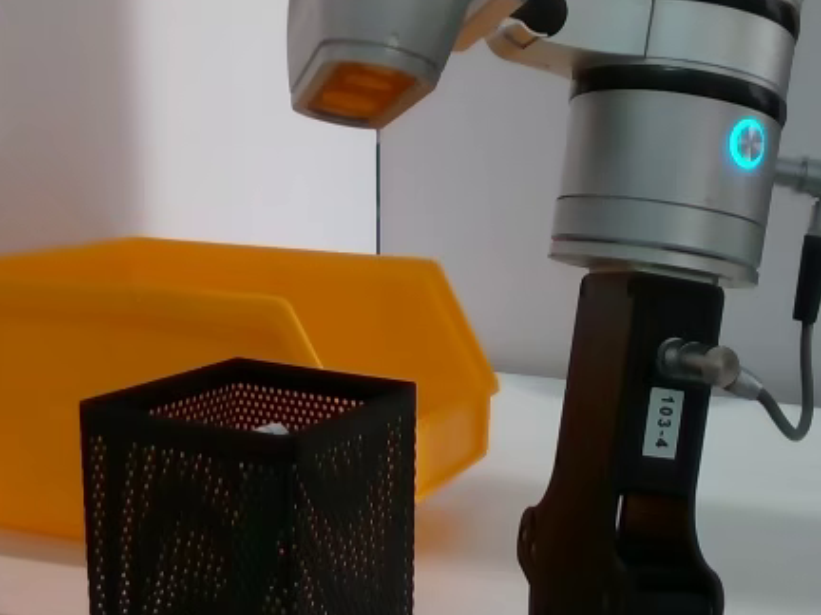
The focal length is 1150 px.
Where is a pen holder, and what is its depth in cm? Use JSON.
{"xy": [251, 483], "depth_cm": 31.3}
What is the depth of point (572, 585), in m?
0.283
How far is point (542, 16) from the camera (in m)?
0.262
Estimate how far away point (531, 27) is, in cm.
26.3
